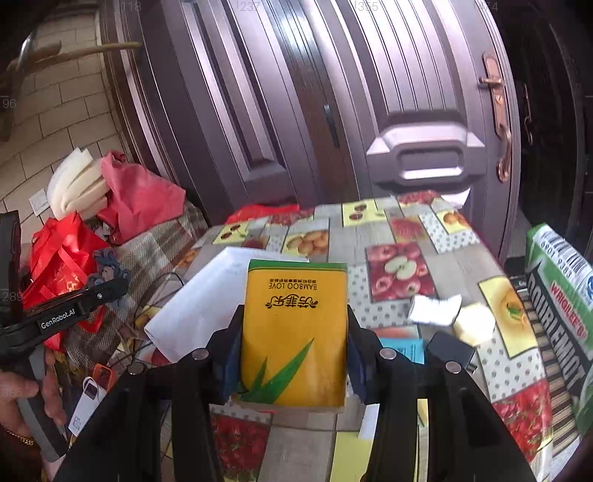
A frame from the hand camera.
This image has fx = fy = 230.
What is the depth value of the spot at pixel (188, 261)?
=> 623 mm
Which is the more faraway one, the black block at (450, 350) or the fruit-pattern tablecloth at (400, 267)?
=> the fruit-pattern tablecloth
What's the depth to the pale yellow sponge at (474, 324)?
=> 227 mm
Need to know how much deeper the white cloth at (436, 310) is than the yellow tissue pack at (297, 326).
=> 168 mm
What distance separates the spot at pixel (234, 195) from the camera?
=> 950 mm
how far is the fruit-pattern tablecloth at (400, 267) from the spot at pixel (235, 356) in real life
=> 373 mm
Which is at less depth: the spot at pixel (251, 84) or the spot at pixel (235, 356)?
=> the spot at pixel (235, 356)
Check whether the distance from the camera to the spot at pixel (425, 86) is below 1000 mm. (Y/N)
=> Y
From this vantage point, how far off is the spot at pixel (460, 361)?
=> 189 mm
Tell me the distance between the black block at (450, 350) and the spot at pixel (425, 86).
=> 790 mm
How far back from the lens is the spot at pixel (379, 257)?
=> 428 mm
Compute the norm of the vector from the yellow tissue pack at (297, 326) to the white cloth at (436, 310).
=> 255 mm
